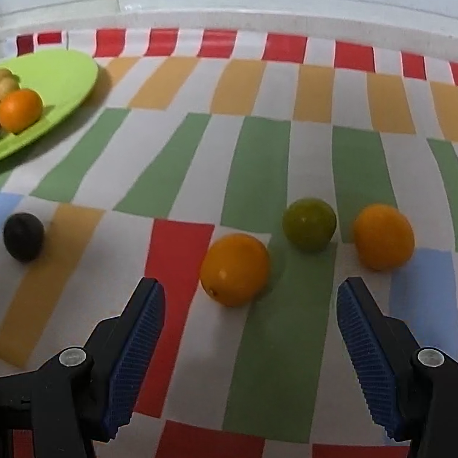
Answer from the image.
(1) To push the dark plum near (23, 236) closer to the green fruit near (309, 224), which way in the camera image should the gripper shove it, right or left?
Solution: Right
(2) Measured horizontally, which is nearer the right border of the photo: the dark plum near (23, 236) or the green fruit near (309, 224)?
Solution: The green fruit
